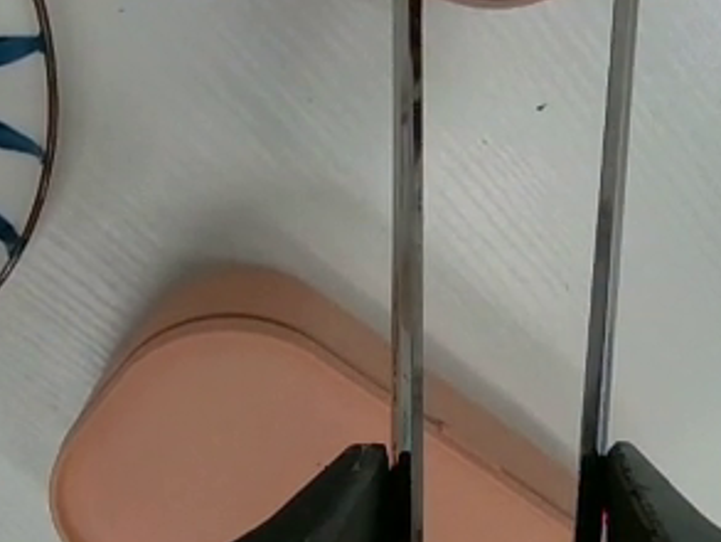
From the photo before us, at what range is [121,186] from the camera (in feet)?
0.999

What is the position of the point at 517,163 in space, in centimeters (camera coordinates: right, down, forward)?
(5.0, -3.3, 30.2)

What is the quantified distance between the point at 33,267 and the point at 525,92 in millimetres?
161

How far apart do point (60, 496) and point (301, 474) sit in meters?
0.069

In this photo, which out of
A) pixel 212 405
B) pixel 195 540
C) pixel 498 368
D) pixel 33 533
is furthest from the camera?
pixel 33 533

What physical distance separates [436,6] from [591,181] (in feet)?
0.239

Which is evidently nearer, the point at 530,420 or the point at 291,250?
the point at 291,250

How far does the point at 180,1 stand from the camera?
0.285m

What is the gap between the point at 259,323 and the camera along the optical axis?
0.270m

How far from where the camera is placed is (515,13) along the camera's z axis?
286mm

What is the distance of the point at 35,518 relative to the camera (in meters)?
0.348

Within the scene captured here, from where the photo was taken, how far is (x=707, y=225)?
0.310 metres

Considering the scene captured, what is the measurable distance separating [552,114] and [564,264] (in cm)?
5.0

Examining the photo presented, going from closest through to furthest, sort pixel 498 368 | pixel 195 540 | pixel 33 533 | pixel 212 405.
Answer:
pixel 212 405 → pixel 195 540 → pixel 498 368 → pixel 33 533

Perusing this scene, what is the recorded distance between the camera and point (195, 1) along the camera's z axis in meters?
0.285

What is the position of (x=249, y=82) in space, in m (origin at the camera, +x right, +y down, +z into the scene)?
(-0.031, -0.055, 0.294)

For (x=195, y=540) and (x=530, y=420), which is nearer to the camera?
(x=195, y=540)

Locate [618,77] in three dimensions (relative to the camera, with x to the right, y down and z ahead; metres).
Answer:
(0.078, -0.058, 0.288)

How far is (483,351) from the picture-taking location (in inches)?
12.84

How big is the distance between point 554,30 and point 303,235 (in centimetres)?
9.9

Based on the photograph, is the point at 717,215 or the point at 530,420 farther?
the point at 530,420

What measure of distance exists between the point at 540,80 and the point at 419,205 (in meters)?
0.054

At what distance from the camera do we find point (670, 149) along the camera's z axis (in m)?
0.301
